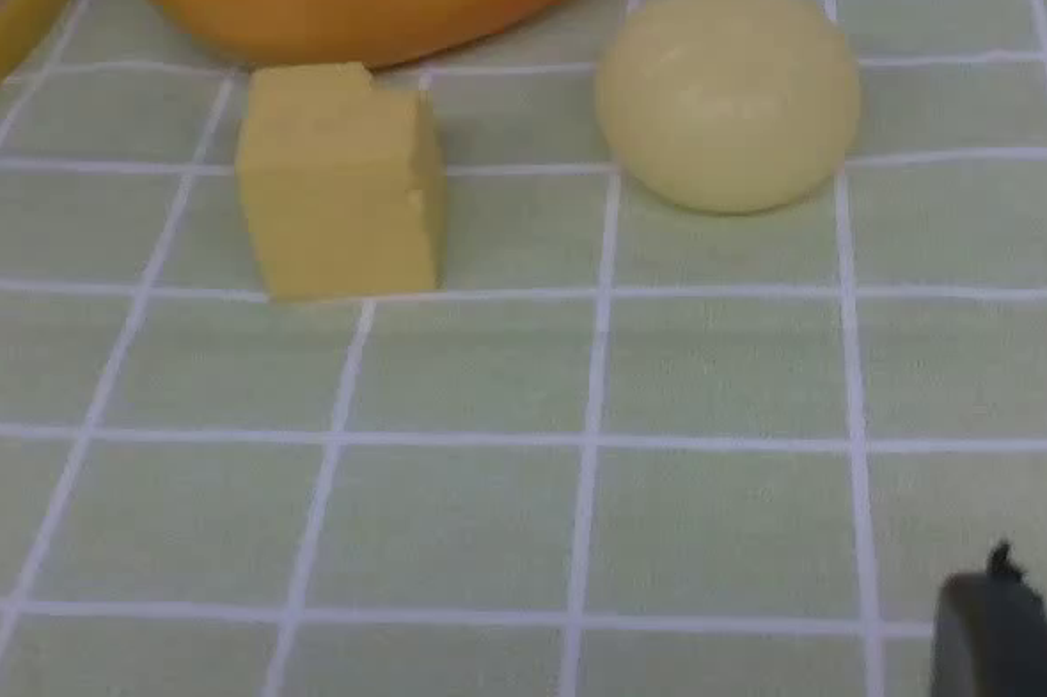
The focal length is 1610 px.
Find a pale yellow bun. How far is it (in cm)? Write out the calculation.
Location: (728, 96)
Edge pixels: (597, 97), (861, 97)
Apparent span = 861 - 597 = 264 px
Physical span ≈ 5.4 cm
Depth = focal length × physical span / apparent span = 1610 × 5.4 / 264 = 32.9 cm
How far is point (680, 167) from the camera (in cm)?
32.7
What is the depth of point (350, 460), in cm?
29.9
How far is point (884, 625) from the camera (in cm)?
26.0
